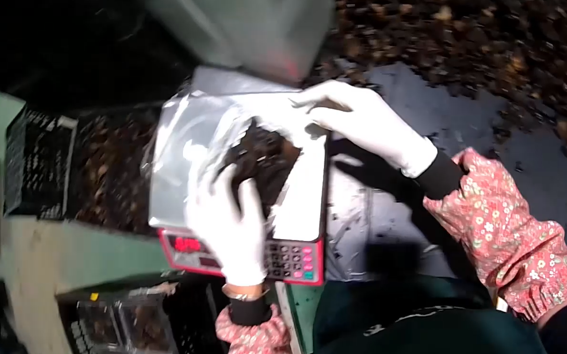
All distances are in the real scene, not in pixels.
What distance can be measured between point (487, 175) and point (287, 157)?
24.9cm

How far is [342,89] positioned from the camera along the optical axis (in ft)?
0.972

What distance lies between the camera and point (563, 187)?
1.284 feet

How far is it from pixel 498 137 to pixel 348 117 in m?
0.362

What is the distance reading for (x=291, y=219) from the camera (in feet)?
1.368

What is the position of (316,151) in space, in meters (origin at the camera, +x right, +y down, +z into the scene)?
(0.047, -0.036, 0.416)

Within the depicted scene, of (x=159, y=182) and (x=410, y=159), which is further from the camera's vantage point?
(x=159, y=182)

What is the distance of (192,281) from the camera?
52.9 cm

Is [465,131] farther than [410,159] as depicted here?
Yes

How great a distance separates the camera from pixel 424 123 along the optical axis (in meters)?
0.480

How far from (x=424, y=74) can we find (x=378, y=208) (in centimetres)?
26.6

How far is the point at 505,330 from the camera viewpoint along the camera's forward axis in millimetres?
174

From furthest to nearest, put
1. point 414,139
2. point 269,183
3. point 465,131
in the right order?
point 465,131 > point 269,183 > point 414,139

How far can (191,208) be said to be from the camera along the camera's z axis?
1.244ft

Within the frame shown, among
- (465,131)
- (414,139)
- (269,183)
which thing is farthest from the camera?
(465,131)

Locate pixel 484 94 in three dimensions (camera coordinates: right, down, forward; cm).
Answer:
(38.5, -17.5, 46.1)

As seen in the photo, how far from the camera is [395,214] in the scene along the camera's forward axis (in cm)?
47.6

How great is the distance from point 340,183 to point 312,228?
5.12 inches

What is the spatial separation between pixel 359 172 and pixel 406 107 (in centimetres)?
15.2

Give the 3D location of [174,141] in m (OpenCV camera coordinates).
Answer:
(-0.184, -0.061, 0.465)

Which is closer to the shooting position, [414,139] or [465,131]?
[414,139]

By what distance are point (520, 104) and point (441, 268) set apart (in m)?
0.378

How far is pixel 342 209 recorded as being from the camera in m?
0.494
